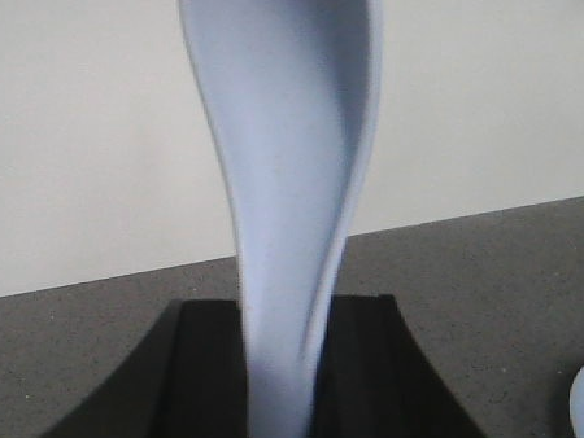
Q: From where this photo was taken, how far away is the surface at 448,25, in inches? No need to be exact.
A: Somewhere near 27 inches.
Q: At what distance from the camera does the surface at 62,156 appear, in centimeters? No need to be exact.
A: Estimated at 63 centimeters.
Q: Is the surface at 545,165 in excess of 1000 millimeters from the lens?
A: No.
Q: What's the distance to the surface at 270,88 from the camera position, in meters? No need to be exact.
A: Close to 0.12 meters.
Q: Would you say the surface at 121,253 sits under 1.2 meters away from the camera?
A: Yes.
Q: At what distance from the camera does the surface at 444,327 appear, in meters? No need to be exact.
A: Approximately 0.63 meters.
